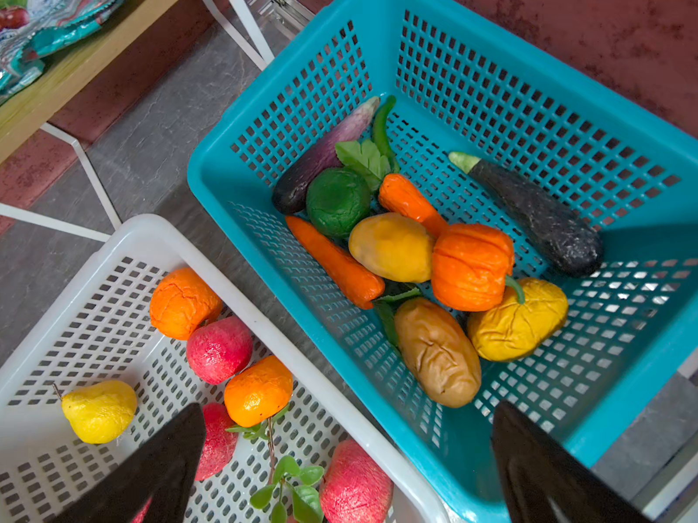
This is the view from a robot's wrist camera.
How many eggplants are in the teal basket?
There are two eggplants in the teal basket.
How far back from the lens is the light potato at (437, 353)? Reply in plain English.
Close to 23.1 cm.
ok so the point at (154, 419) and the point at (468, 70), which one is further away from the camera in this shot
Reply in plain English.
The point at (154, 419), it's more distant.
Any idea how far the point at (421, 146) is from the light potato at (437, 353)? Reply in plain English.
Roughly 21.8 cm in a straight line.
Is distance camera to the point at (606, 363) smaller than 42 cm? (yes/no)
Yes.
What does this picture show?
It shows a teal basket of fake-looking vegetables next to a white basket of fake-looking fruit on a grey floor, with dark gripper fingers at the bottom edge.
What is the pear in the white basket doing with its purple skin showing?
The pear is yellow, not purple.
